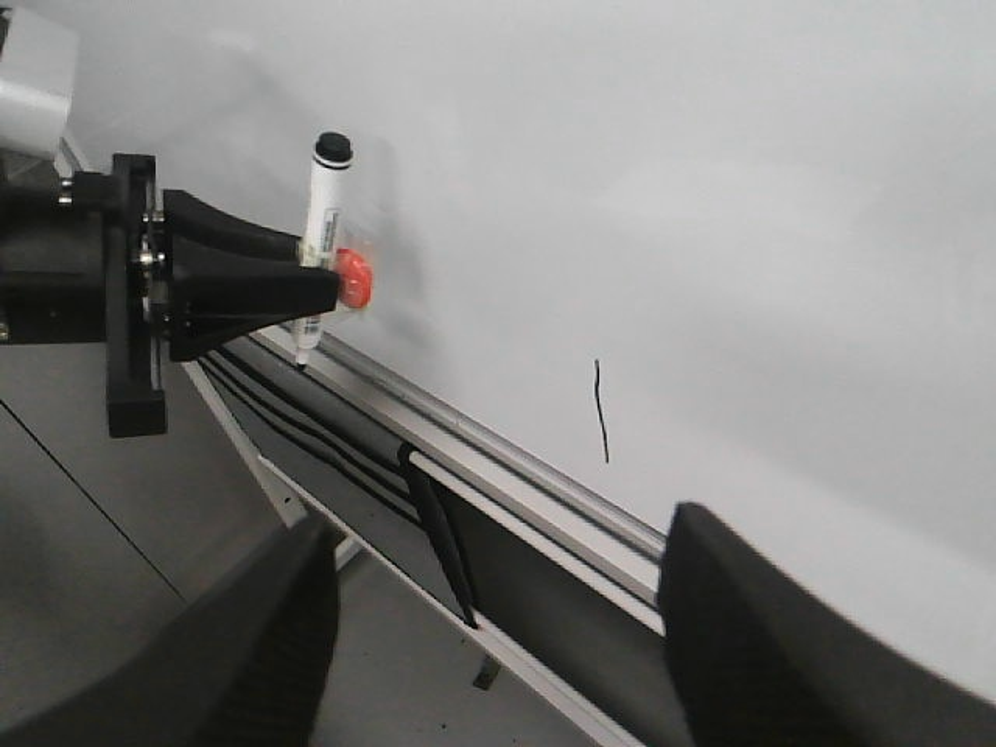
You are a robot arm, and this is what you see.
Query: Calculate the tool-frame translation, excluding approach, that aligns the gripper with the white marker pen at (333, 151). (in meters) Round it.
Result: 0.06 m left; 0.04 m up
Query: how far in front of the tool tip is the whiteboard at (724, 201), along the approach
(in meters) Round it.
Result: 0.13 m
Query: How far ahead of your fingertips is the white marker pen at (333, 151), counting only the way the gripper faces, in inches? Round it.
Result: 8 in
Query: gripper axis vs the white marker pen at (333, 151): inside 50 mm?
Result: no
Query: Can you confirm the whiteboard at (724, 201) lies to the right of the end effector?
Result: yes
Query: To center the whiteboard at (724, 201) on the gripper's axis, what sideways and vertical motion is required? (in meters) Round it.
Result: 0.07 m right; 0.03 m up
